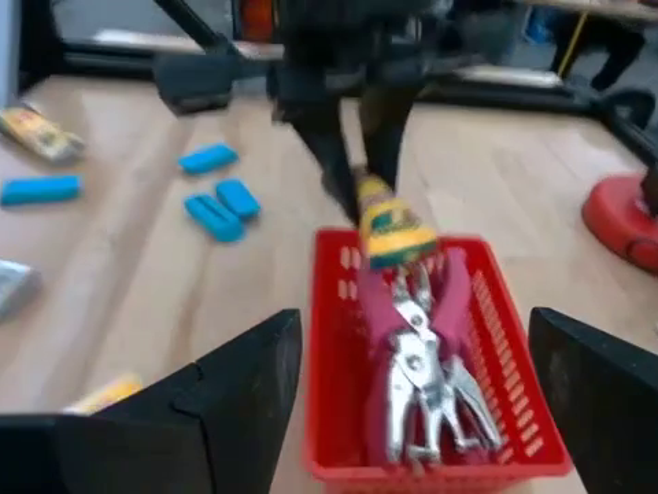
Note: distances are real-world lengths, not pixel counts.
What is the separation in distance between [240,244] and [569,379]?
0.957 ft

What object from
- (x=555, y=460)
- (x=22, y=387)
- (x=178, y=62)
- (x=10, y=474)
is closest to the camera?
(x=10, y=474)

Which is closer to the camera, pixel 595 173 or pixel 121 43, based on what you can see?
pixel 595 173

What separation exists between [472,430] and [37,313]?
26.5 cm

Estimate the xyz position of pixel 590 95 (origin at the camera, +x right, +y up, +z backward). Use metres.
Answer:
(0.387, 0.225, -0.619)

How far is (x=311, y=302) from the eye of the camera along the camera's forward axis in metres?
0.238

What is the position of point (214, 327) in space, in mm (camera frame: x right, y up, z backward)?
(-72, -51, -289)

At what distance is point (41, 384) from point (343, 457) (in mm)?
167

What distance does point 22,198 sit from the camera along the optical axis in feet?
1.203

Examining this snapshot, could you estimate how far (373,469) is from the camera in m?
0.169

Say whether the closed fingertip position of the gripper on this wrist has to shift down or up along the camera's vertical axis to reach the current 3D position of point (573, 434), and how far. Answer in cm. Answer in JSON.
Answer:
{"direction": "down", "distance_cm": 1.8}

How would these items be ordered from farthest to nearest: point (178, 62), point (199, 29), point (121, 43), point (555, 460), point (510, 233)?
point (121, 43), point (199, 29), point (510, 233), point (178, 62), point (555, 460)

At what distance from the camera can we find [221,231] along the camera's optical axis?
0.347m

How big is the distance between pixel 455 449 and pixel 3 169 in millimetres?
424

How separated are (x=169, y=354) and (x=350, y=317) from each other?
0.111 m

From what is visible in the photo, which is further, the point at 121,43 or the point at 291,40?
the point at 121,43

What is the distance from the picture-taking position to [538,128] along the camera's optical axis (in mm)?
564

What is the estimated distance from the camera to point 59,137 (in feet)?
1.349

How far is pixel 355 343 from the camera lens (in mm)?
276

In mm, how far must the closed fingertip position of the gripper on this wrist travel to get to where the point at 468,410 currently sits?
104

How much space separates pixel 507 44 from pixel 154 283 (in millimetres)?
264

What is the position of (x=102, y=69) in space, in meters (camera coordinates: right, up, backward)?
(-0.270, 0.213, -0.556)

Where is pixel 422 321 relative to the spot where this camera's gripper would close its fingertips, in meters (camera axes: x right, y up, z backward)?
(0.025, -0.017, -0.103)

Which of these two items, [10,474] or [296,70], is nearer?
[10,474]

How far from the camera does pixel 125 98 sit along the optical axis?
1.727 ft

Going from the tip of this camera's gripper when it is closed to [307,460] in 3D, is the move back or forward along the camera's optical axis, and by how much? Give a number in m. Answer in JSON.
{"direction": "forward", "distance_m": 0.057}

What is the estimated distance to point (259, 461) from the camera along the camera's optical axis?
80 millimetres
